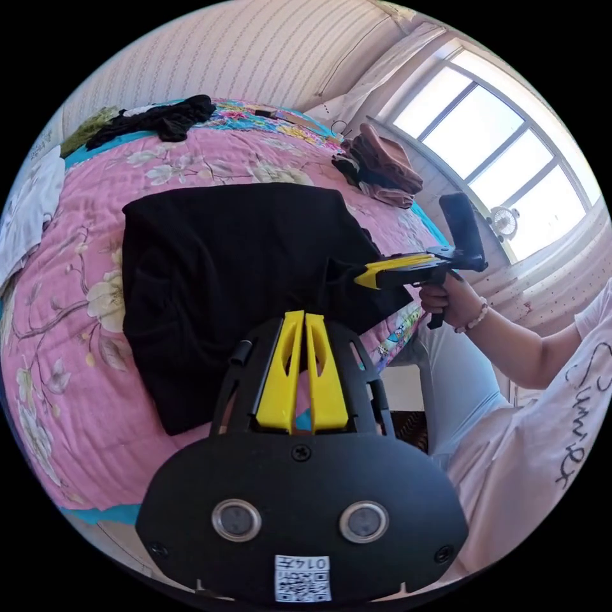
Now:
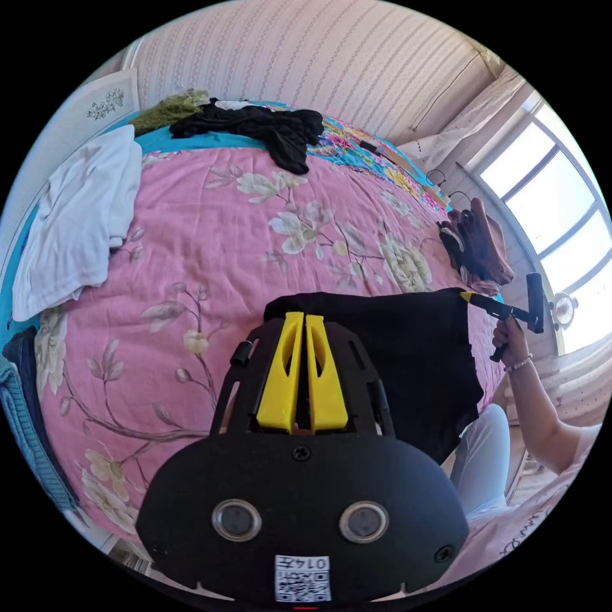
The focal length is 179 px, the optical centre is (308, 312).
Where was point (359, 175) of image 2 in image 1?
[243, 133]
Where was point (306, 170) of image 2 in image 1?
[185, 137]
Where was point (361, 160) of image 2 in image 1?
[251, 124]
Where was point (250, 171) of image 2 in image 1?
[139, 150]
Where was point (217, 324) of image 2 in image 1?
[96, 235]
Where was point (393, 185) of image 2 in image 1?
[282, 135]
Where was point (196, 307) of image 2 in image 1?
[85, 231]
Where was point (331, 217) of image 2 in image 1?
[200, 159]
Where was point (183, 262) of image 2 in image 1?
[84, 212]
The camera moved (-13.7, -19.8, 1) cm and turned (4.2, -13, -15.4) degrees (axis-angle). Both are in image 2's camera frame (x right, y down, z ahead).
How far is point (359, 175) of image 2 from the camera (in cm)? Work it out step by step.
In image 1: (243, 133)
Lens distortion: too large to triangulate
Depth by eye ≈ 52.0 cm
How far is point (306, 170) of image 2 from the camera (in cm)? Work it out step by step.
In image 1: (185, 137)
Lens distortion: too large to triangulate
Depth by eye ≈ 37.2 cm
